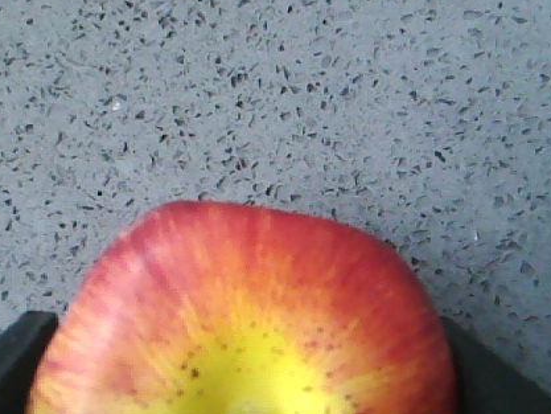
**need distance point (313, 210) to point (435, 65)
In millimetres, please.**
~50 mm.

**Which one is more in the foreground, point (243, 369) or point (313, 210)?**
Point (243, 369).

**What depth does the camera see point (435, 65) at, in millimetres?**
~171 mm.

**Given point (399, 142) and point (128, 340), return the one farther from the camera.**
Point (399, 142).

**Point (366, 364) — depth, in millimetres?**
~91 mm.

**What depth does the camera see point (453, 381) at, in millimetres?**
~101 mm.

